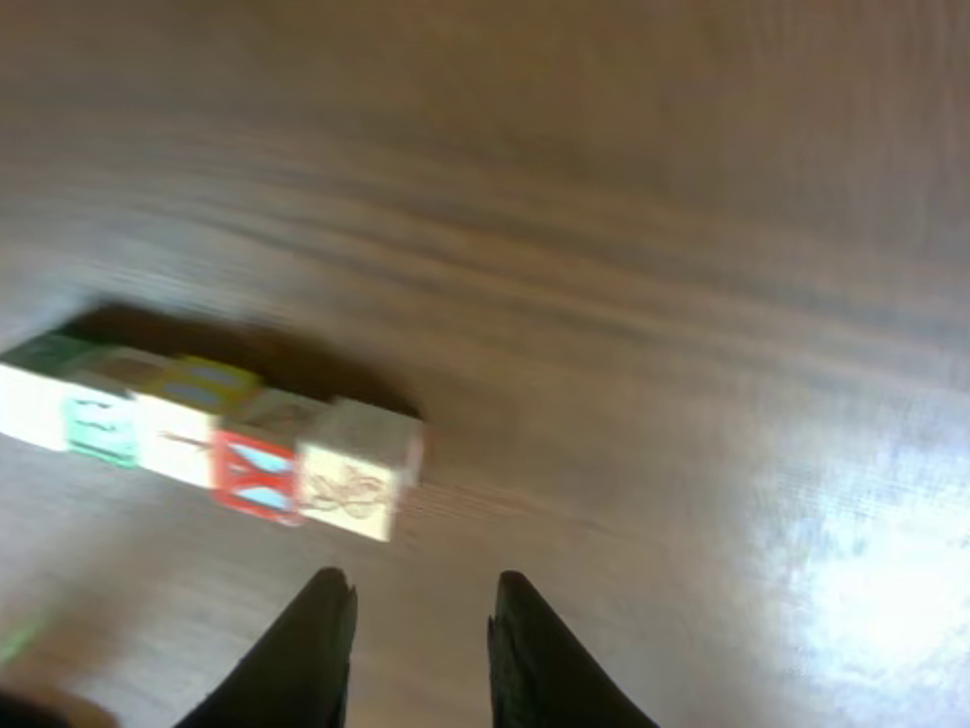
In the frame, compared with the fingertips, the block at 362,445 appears higher.
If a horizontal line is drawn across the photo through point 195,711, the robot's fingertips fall above it.
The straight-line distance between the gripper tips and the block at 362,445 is 10.7 centimetres.
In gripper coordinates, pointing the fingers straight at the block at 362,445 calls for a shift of 1.7 centimetres left and 3.5 centimetres down.
